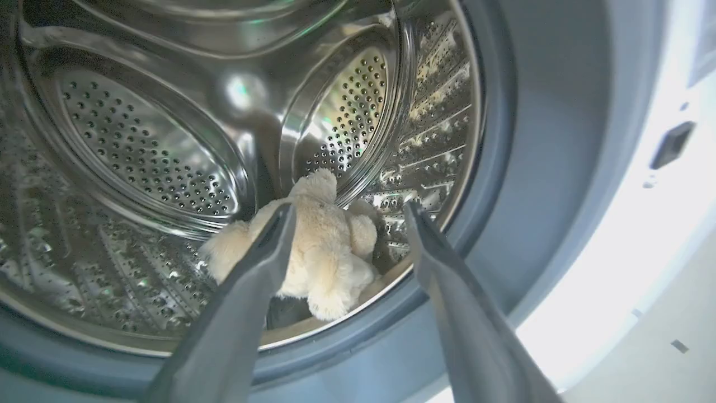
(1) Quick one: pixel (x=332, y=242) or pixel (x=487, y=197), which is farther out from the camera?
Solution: pixel (x=332, y=242)
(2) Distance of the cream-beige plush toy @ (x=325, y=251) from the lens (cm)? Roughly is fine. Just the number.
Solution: 25
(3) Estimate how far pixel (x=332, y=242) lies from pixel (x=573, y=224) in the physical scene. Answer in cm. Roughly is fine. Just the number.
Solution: 18
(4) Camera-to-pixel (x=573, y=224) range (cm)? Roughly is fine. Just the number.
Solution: 15
